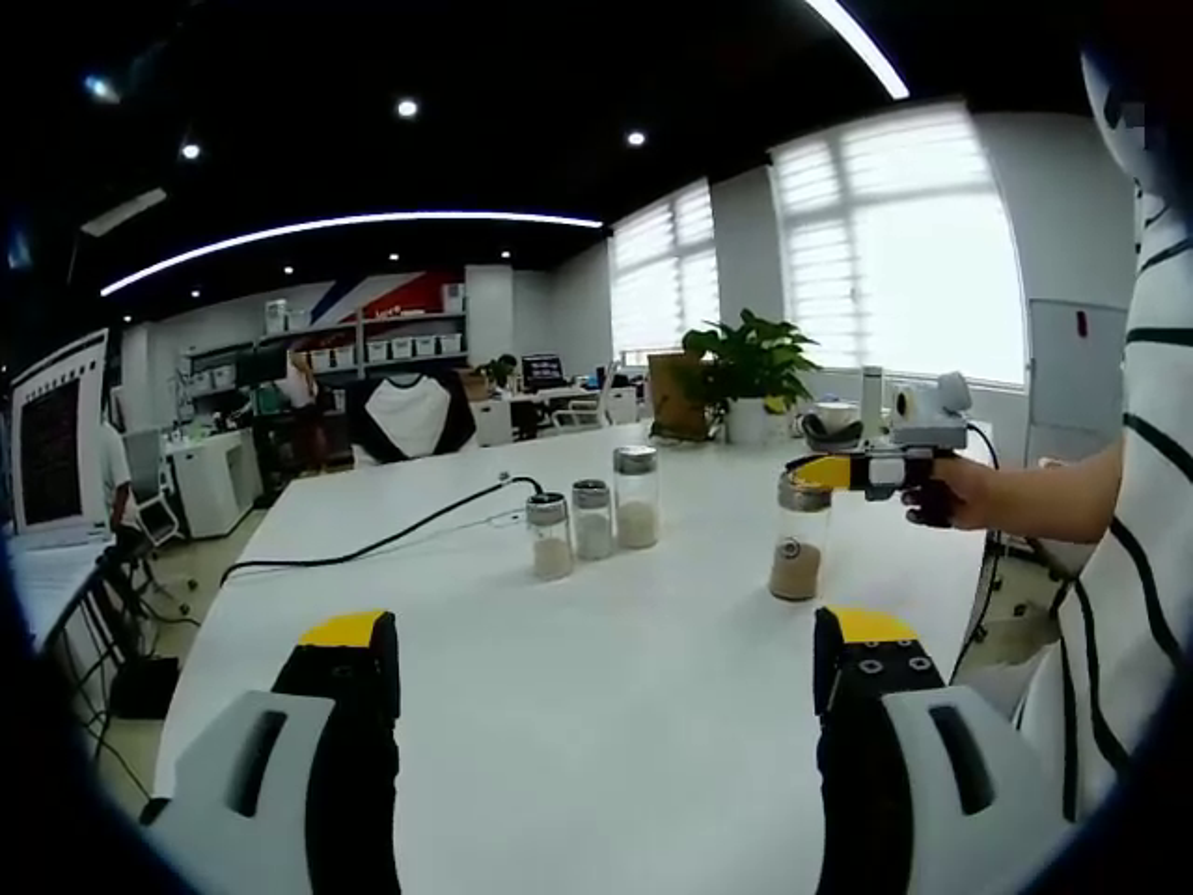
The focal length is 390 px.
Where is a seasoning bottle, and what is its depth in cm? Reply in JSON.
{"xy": [636, 465], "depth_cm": 46.2}
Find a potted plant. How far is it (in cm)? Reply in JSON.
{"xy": [755, 362], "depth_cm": 95.7}
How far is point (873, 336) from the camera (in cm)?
196.8
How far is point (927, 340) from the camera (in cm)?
166.1
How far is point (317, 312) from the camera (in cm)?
393.4
